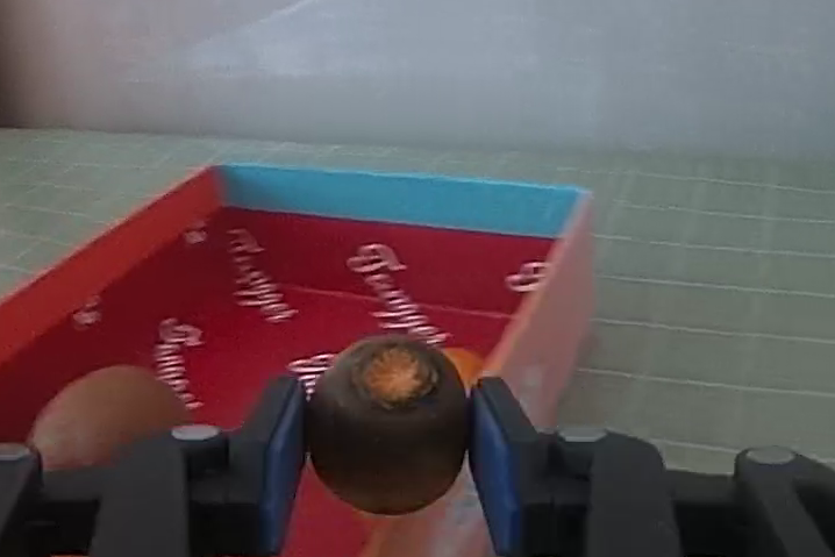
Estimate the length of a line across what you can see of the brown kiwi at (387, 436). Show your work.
True size ≈ 2.6 cm
Edges: (387, 335), (387, 514)
Size in the image = 514 - 335 = 179 px
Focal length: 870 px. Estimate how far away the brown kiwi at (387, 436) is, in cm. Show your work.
Depth = focal length * true size / size in the image = 870 * 2.6 / 179 = 12.6 cm
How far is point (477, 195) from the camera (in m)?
0.325
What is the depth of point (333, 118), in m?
0.590
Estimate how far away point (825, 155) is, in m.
0.447
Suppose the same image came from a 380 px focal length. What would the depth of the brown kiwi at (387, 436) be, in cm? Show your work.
Depth = focal length * true size / size in the image = 380 * 2.6 / 179 = 5.5 cm
